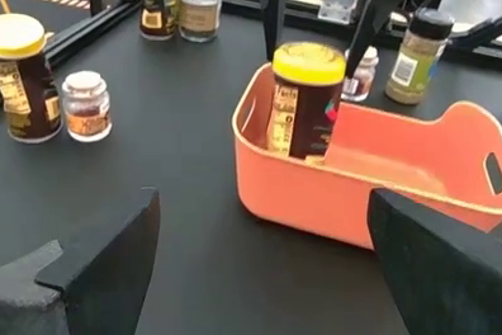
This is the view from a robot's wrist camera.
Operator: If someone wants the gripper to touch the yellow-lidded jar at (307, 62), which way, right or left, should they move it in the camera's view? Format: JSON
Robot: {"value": "right"}
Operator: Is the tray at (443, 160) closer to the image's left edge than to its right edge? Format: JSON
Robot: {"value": "no"}
